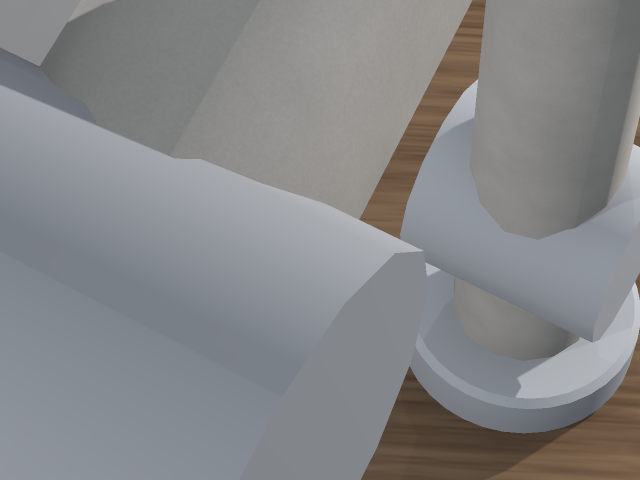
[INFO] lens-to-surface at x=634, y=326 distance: 101 cm
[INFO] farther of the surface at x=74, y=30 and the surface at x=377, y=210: the surface at x=377, y=210
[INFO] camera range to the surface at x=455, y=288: 101 cm
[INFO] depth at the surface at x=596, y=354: 100 cm
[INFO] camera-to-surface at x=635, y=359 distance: 104 cm
